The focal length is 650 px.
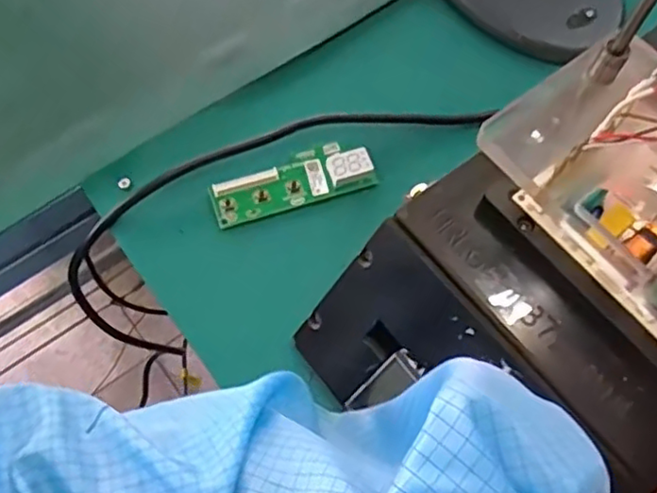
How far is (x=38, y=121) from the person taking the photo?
16.69 inches

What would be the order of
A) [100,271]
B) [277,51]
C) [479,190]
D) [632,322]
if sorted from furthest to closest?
1. [100,271]
2. [277,51]
3. [479,190]
4. [632,322]

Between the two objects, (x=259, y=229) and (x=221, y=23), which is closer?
(x=259, y=229)

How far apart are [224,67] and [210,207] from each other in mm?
101

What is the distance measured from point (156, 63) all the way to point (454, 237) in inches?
9.68

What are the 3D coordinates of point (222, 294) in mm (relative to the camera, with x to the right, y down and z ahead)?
(-64, 29, 388)

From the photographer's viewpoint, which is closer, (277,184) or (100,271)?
(277,184)

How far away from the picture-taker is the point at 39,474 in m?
0.228

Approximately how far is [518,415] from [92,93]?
342 millimetres

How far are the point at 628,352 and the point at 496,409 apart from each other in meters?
0.117

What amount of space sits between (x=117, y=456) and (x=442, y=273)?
15.4cm

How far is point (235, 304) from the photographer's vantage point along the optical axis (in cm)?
39.0

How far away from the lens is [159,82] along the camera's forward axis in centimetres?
42.0

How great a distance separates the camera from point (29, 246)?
1.321 ft

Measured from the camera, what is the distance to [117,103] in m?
0.414

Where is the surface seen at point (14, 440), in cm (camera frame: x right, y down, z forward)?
(-11.6, 7.2, 23.8)

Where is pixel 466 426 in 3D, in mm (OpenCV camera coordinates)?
(38, 49, 179)

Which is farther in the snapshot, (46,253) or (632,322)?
(46,253)

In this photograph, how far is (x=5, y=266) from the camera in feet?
1.318

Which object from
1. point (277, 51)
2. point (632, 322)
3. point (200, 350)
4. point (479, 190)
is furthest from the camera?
point (277, 51)

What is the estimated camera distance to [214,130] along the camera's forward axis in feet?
1.350

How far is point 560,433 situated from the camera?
0.654 feet

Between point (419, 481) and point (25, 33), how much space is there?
16.58 inches
